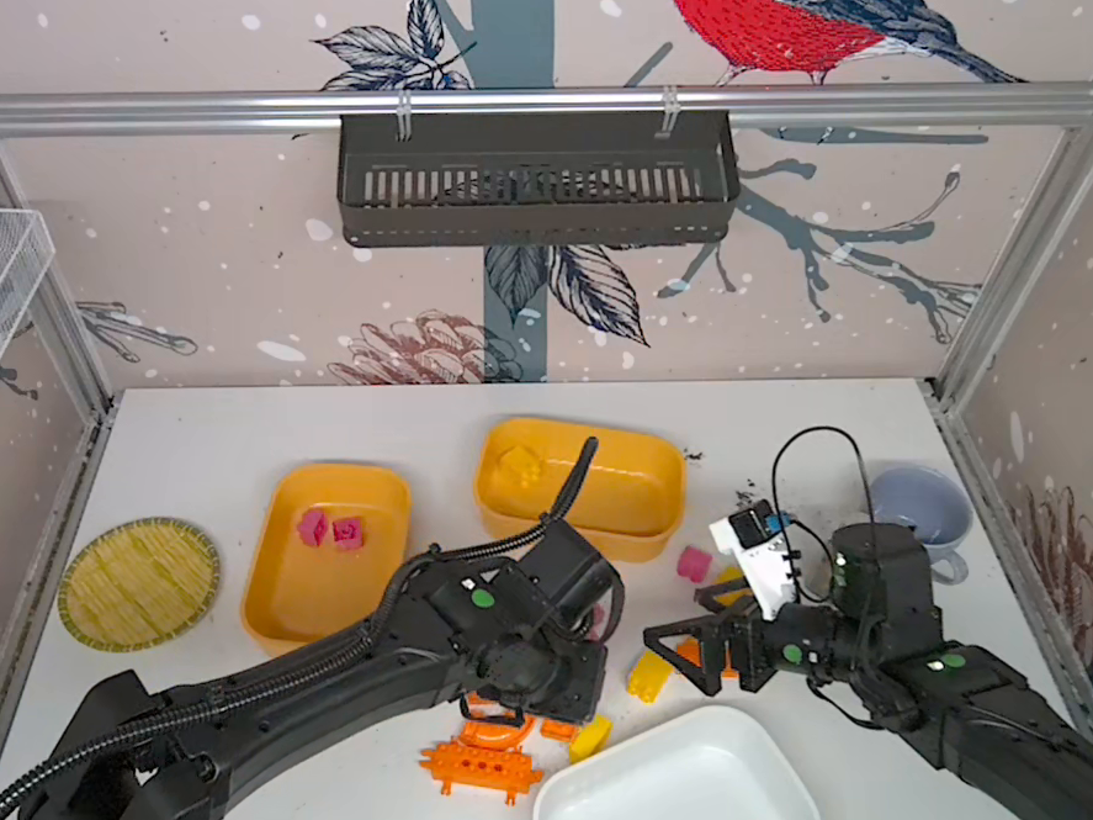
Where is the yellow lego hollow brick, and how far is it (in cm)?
(519, 463), 113.3 cm
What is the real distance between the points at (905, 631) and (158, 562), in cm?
80.3
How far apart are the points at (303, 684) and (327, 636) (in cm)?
4.4
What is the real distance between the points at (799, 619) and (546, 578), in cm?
23.4
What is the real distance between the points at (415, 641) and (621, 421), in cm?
74.0
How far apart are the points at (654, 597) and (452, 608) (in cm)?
52.0
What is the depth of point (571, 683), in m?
0.732
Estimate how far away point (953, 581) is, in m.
0.987
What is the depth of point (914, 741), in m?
0.624
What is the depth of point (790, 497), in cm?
113.6
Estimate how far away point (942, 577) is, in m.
1.009
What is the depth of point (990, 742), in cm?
56.1
